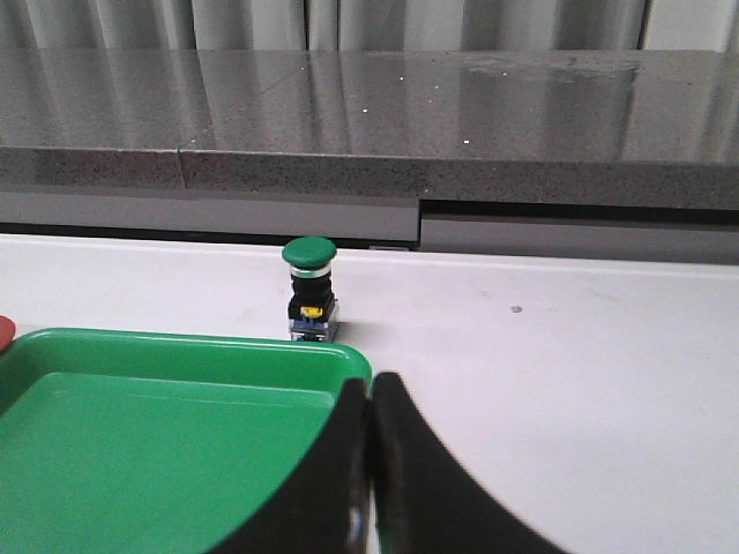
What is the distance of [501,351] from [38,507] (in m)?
0.301

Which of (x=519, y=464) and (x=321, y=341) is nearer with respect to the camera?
(x=519, y=464)

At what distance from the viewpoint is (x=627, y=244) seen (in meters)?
0.526

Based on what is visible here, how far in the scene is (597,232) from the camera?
52.4 centimetres

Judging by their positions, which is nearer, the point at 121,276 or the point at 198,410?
the point at 198,410

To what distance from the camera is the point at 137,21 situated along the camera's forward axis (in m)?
1.058

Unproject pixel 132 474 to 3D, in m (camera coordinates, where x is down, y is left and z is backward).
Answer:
(0.118, 0.131, -0.322)

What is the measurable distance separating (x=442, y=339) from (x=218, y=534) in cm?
20.9

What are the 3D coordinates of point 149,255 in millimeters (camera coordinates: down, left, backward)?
(-8, 212, -560)

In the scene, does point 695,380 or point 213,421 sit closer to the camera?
point 213,421

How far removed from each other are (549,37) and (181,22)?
66.6cm

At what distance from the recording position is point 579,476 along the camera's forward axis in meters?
0.318

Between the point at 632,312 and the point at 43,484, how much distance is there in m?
0.423

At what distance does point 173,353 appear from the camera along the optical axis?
0.389 meters

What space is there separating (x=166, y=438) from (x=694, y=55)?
98.2cm

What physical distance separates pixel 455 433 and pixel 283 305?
192 millimetres

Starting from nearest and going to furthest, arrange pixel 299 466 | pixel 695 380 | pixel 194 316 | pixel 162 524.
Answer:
pixel 299 466, pixel 162 524, pixel 695 380, pixel 194 316

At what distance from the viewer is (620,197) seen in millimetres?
488

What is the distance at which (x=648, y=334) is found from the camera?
432 mm

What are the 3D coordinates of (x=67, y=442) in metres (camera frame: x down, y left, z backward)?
(0.107, 0.179, -0.344)

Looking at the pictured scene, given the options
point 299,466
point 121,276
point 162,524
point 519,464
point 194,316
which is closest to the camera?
point 299,466

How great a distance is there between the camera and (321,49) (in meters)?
1.052

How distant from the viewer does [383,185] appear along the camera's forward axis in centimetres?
51.5
